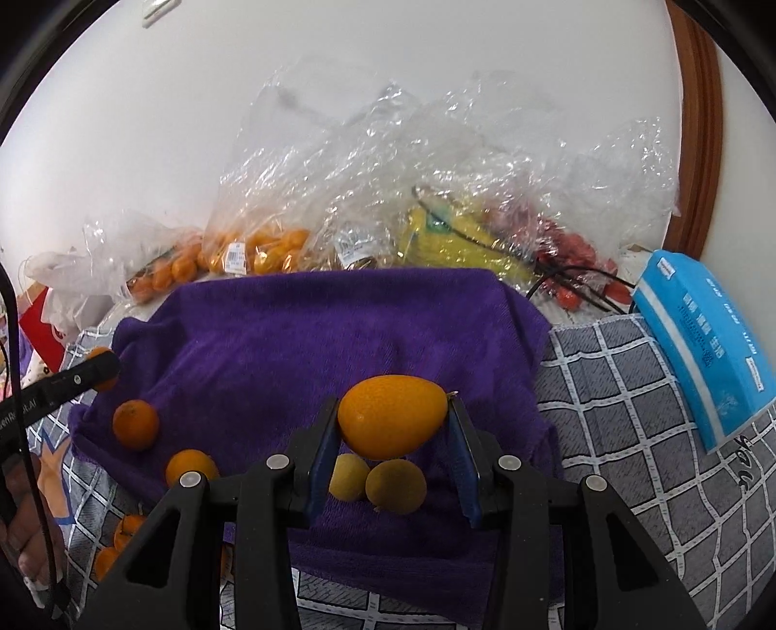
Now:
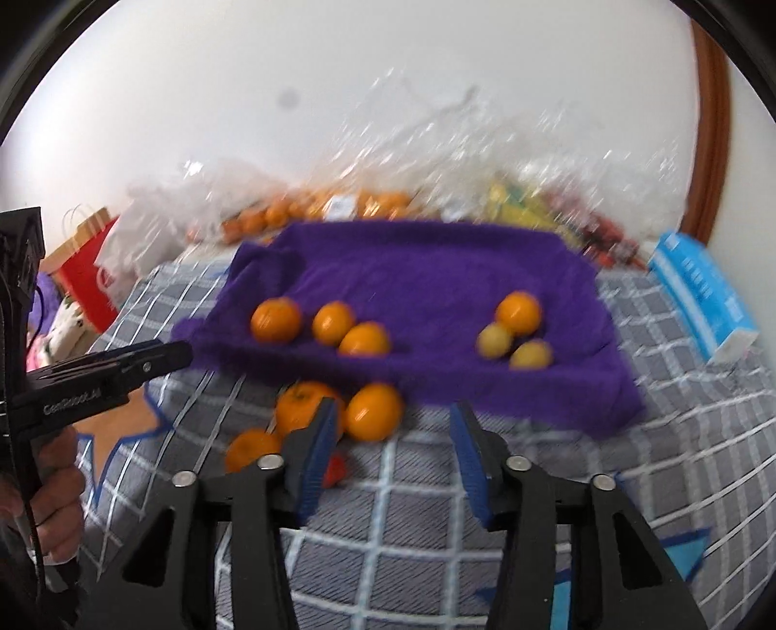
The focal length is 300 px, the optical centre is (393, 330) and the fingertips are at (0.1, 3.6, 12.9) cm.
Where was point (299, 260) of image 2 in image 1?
[182, 333]
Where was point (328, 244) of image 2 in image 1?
[210, 310]
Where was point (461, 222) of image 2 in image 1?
[362, 266]
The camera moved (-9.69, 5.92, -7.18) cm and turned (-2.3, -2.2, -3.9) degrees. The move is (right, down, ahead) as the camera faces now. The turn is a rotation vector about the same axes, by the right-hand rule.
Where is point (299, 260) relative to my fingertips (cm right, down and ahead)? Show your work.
In image 1: (182, 333)
Lens distortion: too large to triangulate
Depth ~ 32.9 cm
Right of the camera ~ -10.9 cm
Down from the camera ~ -8.1 cm
From the fingertips = (right, down, depth) - fingertips = (-10.9, -8.1, 32.9) - (0.1, 3.6, 12.9) = (-11.0, -11.7, 20.0) cm
Would the fingertips close on that exact spot? no
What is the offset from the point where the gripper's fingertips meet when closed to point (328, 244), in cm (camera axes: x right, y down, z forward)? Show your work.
In image 1: (210, 310)
Lens distortion: too large to triangulate
Depth ~ 34.4 cm
Right of the camera ~ -7.9 cm
Down from the camera ~ -10.4 cm
From the fingertips = (right, down, depth) - fingertips = (-7.9, -10.4, 34.4) - (0.1, 3.6, 12.9) = (-8.0, -14.0, 21.5) cm
Would the fingertips close on that exact spot? no
